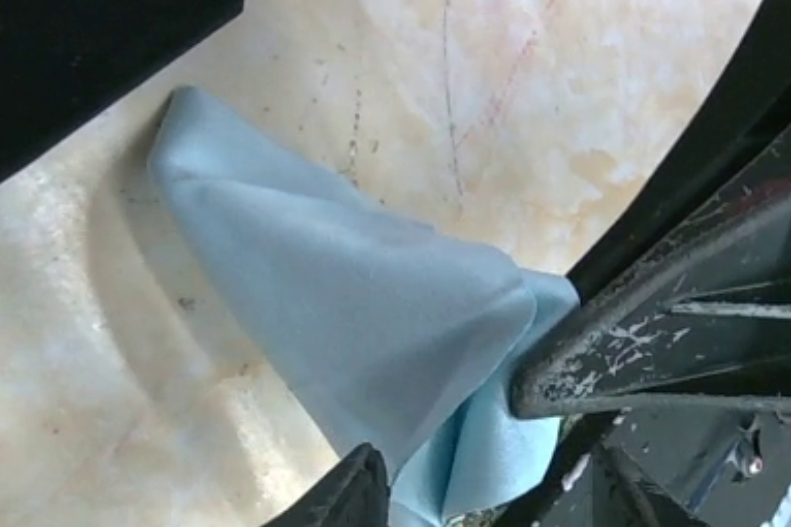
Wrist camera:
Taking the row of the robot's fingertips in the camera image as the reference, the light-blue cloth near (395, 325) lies above it.
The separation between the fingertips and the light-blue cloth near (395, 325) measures 1.3 inches.
